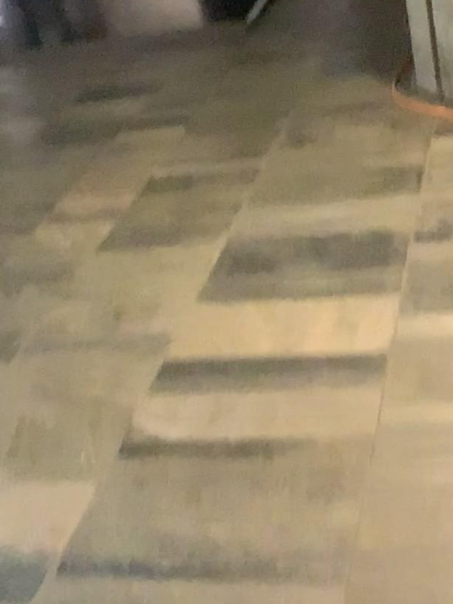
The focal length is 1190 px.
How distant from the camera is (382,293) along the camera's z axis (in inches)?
129

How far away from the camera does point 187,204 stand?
4.13 meters

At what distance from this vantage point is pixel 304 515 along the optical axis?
2461 millimetres

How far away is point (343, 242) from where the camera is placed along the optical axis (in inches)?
142

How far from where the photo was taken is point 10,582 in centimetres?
244

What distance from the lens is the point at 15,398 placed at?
3104 millimetres

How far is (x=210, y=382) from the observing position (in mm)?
3010

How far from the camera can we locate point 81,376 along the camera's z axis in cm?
315

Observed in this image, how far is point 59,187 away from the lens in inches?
179
